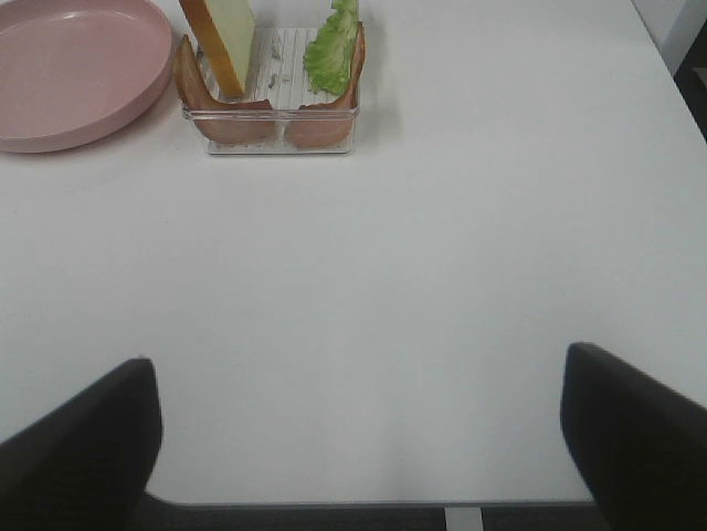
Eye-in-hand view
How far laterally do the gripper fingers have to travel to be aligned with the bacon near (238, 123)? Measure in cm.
8.0 centimeters left
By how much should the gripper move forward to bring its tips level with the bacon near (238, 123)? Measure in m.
roughly 0.321 meters
